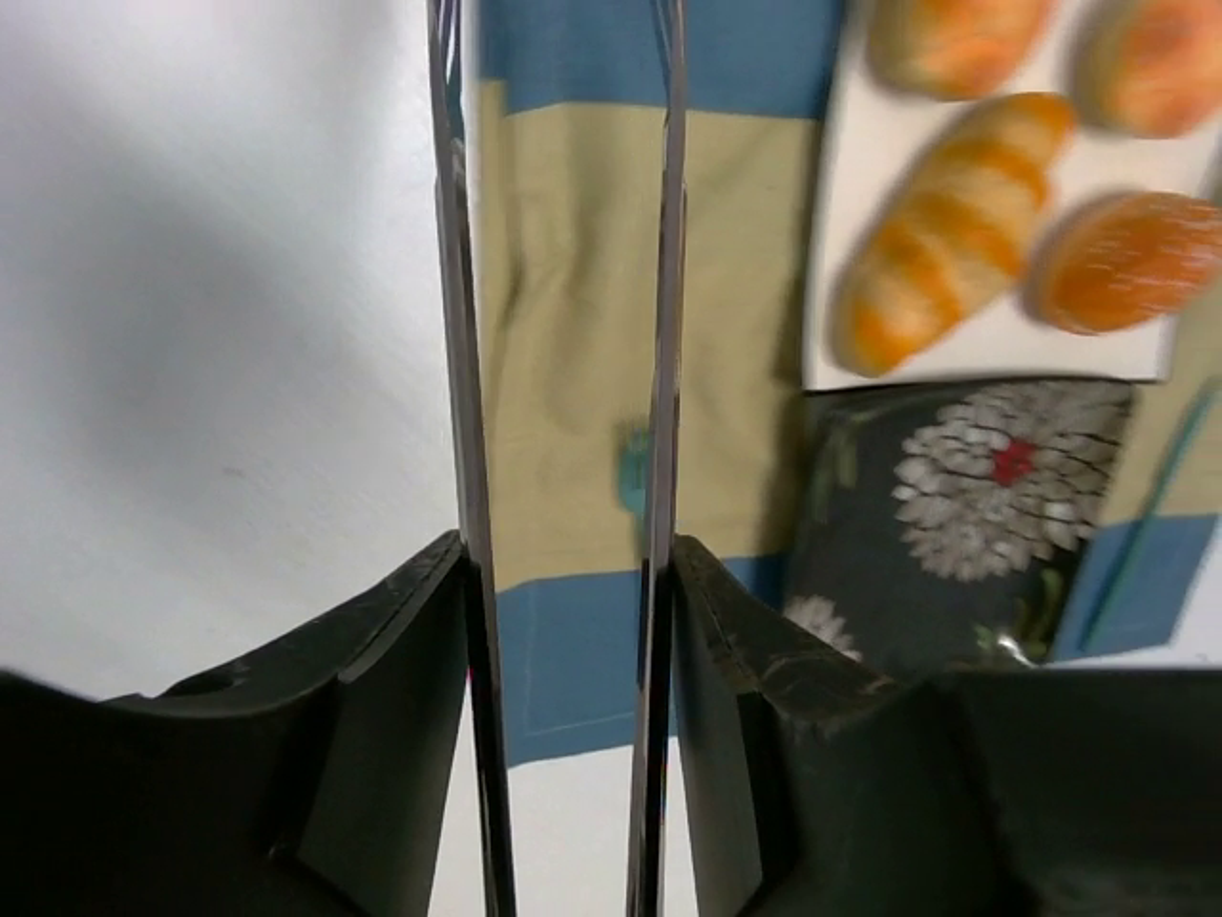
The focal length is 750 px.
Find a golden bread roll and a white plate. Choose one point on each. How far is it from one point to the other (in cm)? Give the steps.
Golden bread roll: pixel (1135, 258), depth: about 31.1 cm
White plate: pixel (881, 128), depth: about 29.2 cm
Gap across the image: about 12.3 cm
Depth gap = 31.1 - 29.2 = 1.9 cm
Total distance = sqrt(gap across the image^2 + depth gap^2) = sqrt(12.3^2 + 1.9^2) = 12.4 cm
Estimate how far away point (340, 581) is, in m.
0.312
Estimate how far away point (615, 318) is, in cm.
29.8
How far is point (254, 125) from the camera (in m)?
0.241
